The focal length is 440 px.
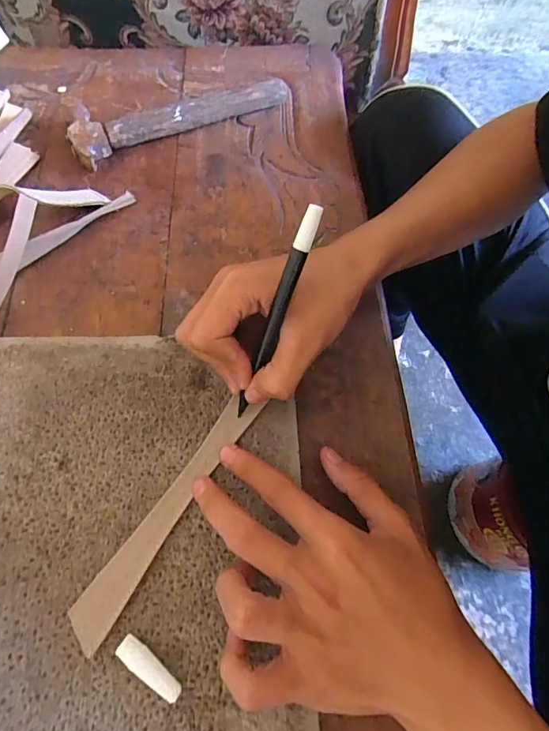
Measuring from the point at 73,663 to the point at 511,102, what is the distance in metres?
1.434

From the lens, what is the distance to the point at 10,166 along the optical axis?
0.368 meters

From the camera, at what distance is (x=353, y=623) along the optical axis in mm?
223

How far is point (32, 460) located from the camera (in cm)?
27.1

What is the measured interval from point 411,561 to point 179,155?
0.373 m

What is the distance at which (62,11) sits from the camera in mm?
480

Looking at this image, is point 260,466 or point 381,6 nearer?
point 260,466

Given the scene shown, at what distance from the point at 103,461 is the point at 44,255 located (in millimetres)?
182

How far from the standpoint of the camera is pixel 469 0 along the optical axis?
1086mm

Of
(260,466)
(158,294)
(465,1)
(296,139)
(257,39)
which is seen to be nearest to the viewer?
(260,466)

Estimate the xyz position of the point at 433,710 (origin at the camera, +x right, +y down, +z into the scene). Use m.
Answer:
(0.072, 0.155, 0.218)

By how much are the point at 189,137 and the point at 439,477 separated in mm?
594

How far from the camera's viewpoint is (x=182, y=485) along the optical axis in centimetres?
26.7

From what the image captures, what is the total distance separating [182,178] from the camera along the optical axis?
1.264 feet

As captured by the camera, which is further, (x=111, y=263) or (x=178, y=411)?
(x=111, y=263)

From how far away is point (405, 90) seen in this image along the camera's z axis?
1.361 feet

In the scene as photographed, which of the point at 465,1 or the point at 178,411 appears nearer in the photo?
the point at 178,411

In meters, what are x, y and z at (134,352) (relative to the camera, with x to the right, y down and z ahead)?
(-0.097, -0.010, 0.301)

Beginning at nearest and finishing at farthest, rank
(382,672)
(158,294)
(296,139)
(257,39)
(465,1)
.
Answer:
(382,672) → (158,294) → (296,139) → (257,39) → (465,1)

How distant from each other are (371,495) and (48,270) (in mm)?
291

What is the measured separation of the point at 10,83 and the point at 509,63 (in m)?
1.316

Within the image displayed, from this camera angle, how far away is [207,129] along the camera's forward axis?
0.409 m

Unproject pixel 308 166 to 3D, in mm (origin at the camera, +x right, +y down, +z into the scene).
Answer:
(31, -187, 401)
